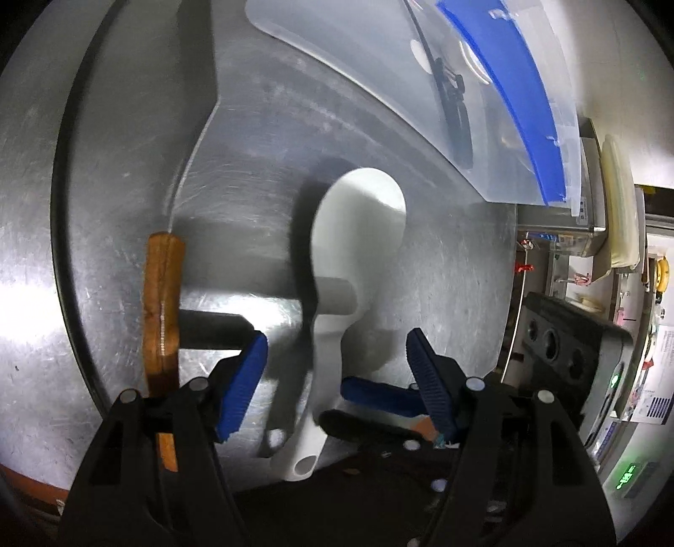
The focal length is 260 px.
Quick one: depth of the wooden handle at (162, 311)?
3.0in
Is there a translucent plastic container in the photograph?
Yes, there is.
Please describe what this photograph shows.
A gripper with blue-tipped fingers is positioned over a shiny metal surface holding a white spoon-shaped utensil, an object with a wooden handle and a translucent plastic container with a blue stripe.
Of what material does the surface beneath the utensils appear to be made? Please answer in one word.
Metal
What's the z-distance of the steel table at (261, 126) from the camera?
5.0in
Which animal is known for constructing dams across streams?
The beaver
